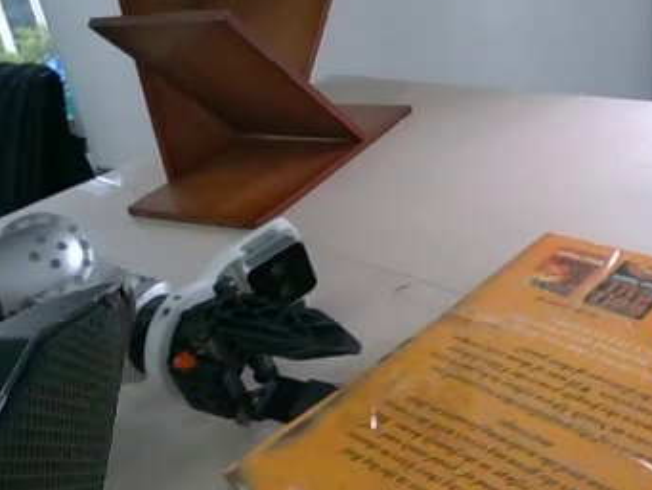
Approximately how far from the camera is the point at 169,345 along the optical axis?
0.371 metres

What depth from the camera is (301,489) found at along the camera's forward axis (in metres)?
0.312

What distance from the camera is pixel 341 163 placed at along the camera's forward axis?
73.3cm

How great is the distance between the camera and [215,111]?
0.809 m

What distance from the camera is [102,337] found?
3.56 inches

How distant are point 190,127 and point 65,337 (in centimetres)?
74.4

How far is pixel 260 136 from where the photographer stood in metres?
0.829

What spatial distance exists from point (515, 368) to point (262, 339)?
11.9 centimetres

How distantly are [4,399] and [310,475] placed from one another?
0.264 m

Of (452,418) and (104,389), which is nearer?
(104,389)

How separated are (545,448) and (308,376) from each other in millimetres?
168

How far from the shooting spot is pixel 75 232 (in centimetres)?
43.1

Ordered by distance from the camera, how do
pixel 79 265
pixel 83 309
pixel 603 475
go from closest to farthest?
pixel 83 309 → pixel 603 475 → pixel 79 265

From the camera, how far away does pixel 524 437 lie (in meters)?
0.315

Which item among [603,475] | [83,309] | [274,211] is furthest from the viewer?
[274,211]

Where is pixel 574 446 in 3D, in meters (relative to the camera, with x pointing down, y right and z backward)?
(0.081, 0.099, -0.303)

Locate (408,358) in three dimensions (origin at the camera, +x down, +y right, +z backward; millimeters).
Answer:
(56, 40, -375)

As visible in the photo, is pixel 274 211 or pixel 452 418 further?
pixel 274 211

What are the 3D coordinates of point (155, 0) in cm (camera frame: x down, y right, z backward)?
(-25.2, -17.6, -77.8)

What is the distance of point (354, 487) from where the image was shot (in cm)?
30.8

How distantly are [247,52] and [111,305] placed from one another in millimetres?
588

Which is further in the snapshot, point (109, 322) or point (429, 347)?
point (429, 347)

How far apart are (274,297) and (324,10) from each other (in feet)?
1.296
